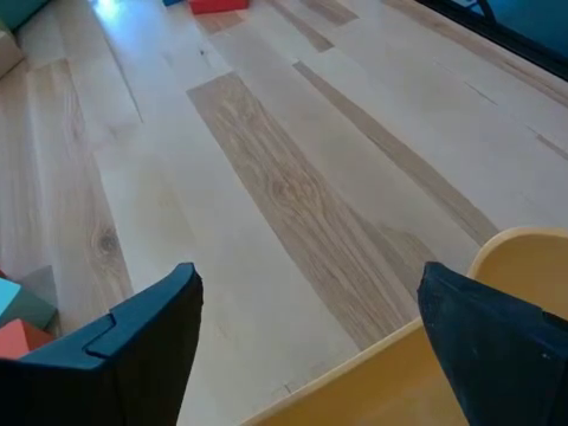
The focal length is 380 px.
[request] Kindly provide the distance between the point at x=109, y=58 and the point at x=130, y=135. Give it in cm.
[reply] 13.4
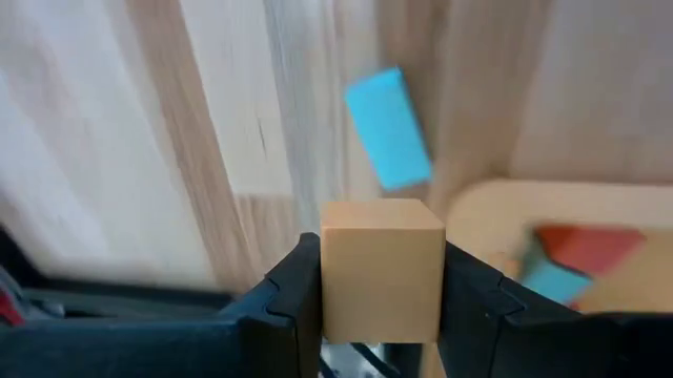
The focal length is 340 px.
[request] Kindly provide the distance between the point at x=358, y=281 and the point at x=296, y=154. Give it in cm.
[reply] 14.1
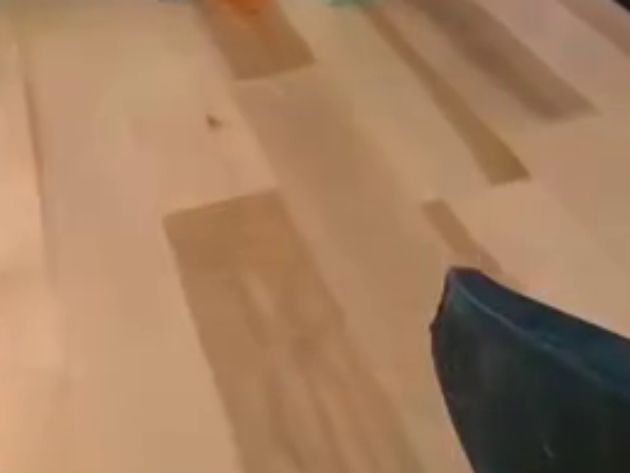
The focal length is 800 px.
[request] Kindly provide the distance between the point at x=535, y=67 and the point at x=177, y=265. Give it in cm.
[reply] 18.8
